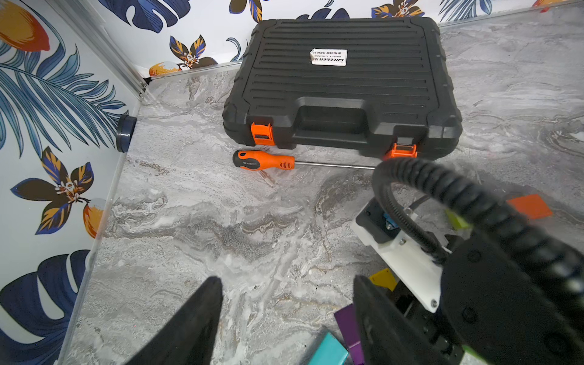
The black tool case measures 35.7 centimeters across.
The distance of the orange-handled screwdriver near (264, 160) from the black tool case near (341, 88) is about 17.0 centimeters.
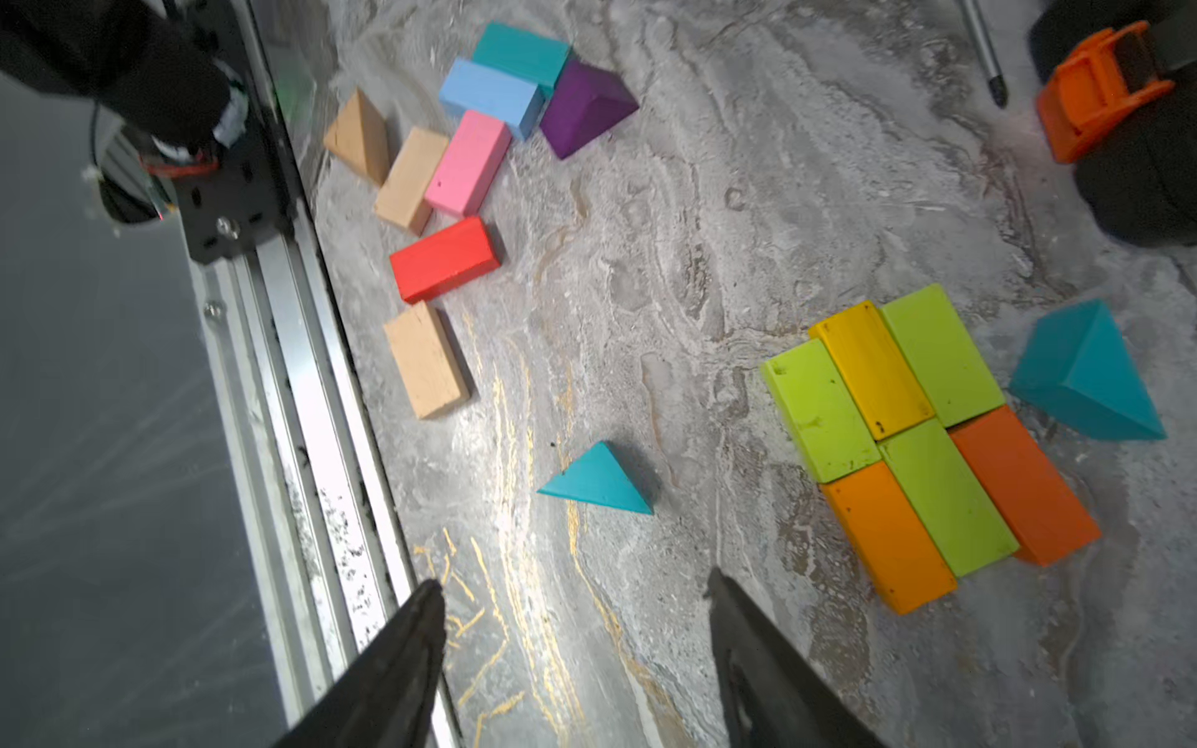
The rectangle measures 3.1 centimeters across.
